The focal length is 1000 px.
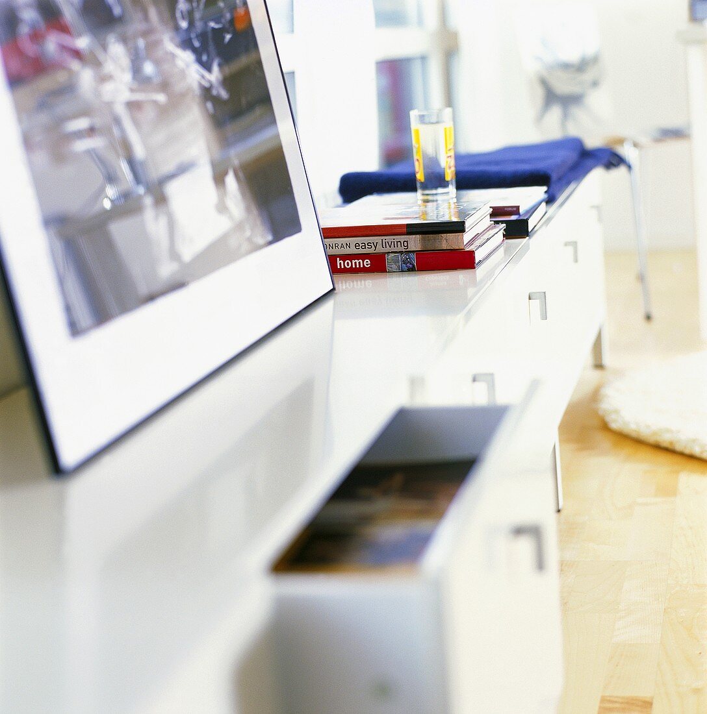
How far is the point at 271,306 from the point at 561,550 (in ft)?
2.36

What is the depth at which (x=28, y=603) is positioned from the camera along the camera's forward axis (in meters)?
0.53

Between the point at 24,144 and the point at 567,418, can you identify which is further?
the point at 567,418

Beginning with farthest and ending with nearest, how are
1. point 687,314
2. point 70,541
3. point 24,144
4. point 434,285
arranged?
point 687,314, point 434,285, point 24,144, point 70,541

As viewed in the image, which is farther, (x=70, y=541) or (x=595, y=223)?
(x=595, y=223)

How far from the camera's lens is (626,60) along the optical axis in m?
3.95

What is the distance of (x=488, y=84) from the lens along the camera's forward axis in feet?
12.7

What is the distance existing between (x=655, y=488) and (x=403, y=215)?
27.6 inches

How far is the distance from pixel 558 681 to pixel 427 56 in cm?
309

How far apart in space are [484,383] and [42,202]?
0.46 metres

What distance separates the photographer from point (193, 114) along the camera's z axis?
0.95m

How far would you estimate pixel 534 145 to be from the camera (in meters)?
2.25

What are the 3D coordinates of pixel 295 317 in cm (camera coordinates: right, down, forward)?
(-6, -4, 107)

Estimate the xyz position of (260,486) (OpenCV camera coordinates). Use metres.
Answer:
(-0.06, 0.08, 0.62)

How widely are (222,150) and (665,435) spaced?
1.18 metres

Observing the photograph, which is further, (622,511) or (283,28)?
(283,28)

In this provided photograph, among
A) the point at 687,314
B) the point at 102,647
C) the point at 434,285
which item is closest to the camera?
the point at 102,647

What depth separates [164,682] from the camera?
43 centimetres

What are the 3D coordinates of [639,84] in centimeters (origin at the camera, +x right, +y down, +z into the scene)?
(113, -108, 396)

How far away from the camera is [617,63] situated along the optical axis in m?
3.96

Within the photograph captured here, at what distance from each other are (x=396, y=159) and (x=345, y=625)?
3.07 m

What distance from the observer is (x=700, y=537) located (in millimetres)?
1500

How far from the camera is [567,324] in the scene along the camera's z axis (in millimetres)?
1663
